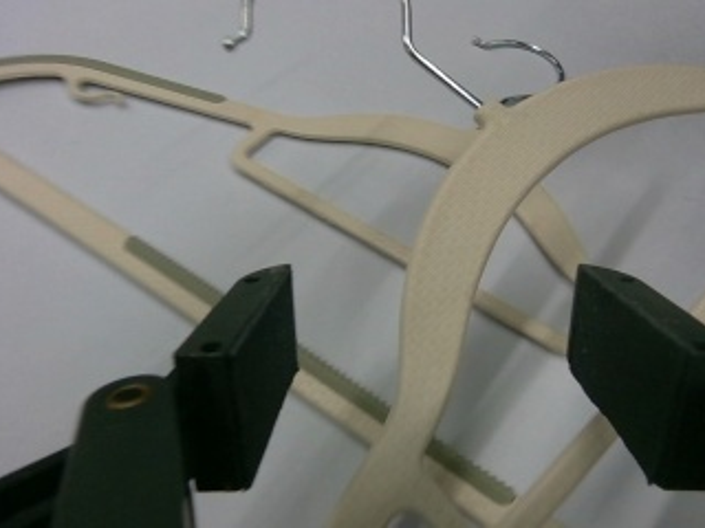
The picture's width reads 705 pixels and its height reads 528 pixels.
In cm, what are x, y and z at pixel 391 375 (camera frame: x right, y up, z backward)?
(1.2, -3.4, -14.6)

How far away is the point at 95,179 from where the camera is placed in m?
0.197

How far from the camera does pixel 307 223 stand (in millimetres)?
180

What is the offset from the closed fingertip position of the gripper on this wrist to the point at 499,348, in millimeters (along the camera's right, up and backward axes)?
(27, -20, -37)

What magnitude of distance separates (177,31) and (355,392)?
21.1 centimetres

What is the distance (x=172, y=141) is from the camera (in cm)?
20.7

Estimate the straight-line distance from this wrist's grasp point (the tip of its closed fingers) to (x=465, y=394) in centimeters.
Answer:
4.6

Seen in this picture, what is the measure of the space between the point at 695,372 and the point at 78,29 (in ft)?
0.984

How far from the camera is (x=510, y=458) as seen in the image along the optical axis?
5.15 inches

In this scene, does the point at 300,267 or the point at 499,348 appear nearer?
the point at 499,348

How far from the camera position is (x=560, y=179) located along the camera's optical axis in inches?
7.33

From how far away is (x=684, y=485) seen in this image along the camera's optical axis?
68 mm

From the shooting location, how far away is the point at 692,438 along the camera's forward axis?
0.066m

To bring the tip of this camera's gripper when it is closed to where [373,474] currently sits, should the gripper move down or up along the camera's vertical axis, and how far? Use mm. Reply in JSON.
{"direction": "down", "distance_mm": 37}

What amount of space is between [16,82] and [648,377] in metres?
0.277

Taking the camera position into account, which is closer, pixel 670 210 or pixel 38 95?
pixel 670 210

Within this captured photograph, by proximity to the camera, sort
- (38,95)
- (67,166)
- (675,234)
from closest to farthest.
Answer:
1. (675,234)
2. (67,166)
3. (38,95)

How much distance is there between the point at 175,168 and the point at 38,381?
90 mm

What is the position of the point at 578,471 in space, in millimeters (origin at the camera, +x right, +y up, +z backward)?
(63, -58, -128)

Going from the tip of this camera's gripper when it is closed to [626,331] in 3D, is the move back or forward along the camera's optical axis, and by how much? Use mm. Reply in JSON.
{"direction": "back", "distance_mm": 34}

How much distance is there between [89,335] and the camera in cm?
16.0

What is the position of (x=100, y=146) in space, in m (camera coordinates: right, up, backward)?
(-0.104, 0.049, -0.208)

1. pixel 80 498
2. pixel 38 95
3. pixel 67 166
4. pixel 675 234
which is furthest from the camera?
pixel 38 95

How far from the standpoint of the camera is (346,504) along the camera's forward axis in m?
0.104

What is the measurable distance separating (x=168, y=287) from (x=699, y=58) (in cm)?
27.0

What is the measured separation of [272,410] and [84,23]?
26.0cm

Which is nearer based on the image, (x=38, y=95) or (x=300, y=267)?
(x=300, y=267)
